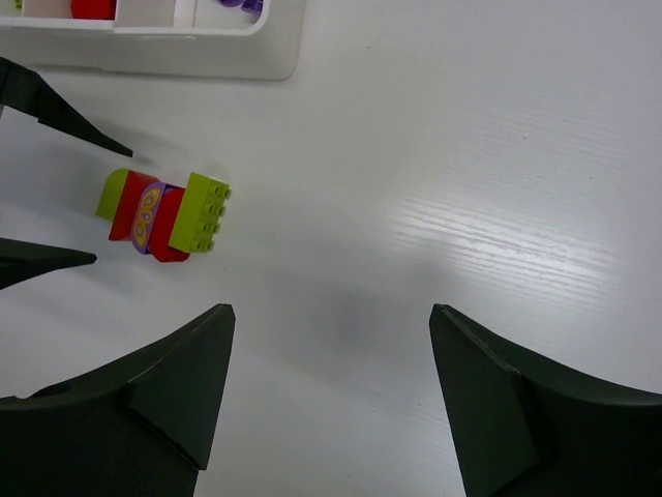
Query: If you read the photo like a line of English text, does the white tray located at (x=155, y=36) come after or before the middle?
Result: Before.
Query: Splitting the image down the middle and listing items per half, on which half's list, right or left, does the white tray located at (x=155, y=36) appear?
Result: Left.
